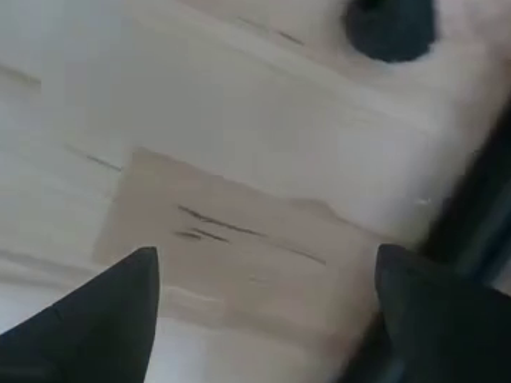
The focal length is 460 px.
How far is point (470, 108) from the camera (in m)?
0.146
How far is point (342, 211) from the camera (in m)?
0.153
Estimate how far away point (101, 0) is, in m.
0.122
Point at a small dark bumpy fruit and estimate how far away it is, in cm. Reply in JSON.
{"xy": [389, 17], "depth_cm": 12.4}
